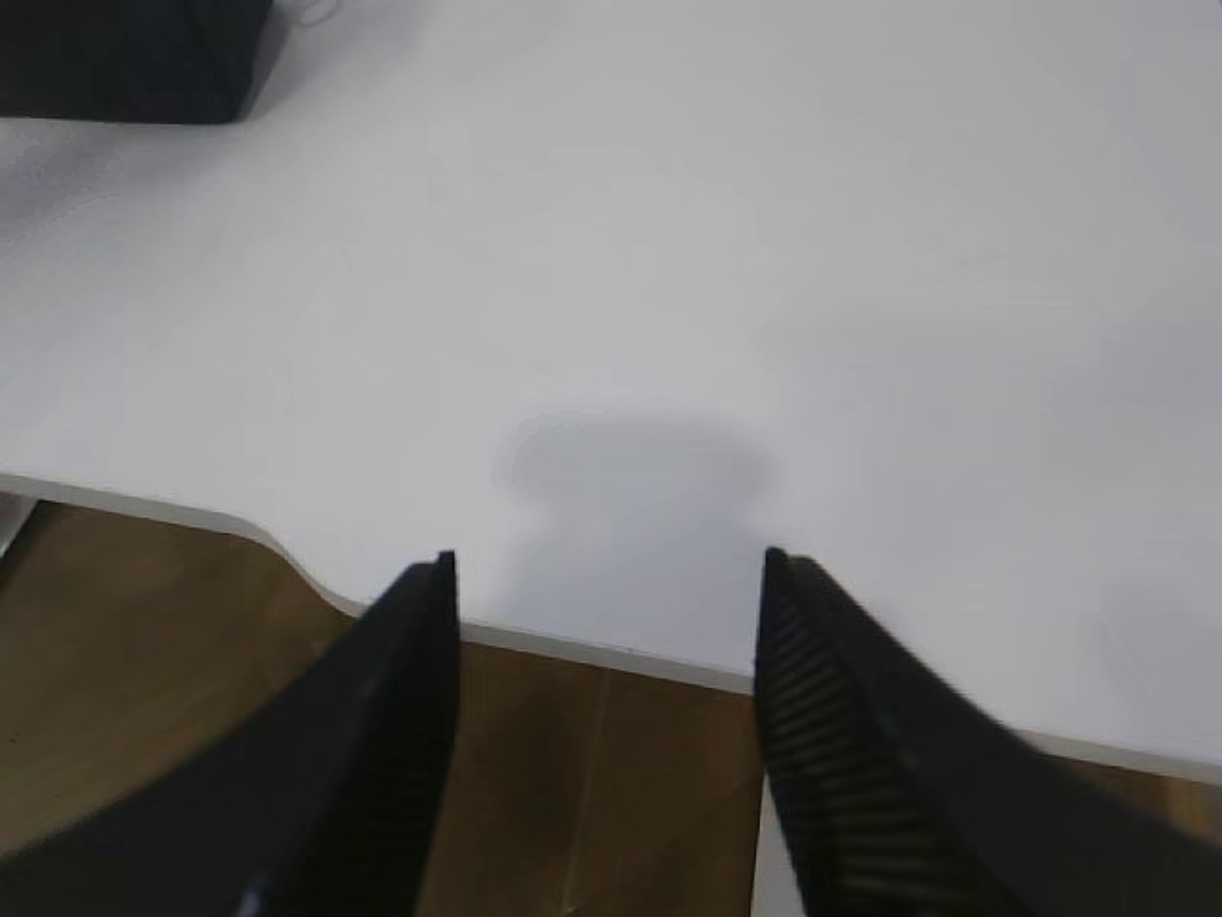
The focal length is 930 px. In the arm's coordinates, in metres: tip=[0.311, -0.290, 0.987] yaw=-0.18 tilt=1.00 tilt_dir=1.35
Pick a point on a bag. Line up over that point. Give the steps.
Bag: at (132, 60)
Where the gripper would land: (556, 858)
Gap right in the image ≈ -0.206 m
Gap up in the image ≈ 0.351 m
Image right, in the arm's axes = (cos(yaw), sin(yaw)) = (cos(-0.18), sin(-0.18)) = (0.984, -0.179)
Image up, in the arm's axes = (-sin(yaw), cos(yaw)) = (0.179, 0.984)
Move = gap right × image right + gap up × image up = -0.206 × (0.984, -0.179) + 0.351 × (0.179, 0.984) = (-0.140, 0.382) m
Goal = tip + move = (0.311, -0.290) + (-0.140, 0.382) = (0.171, 0.092) m
Distance to move = √((-0.140)² + 0.382²) = 0.407 m
Already lined up (within 0.02 m)? 0.407 ≥ 0.02, so no
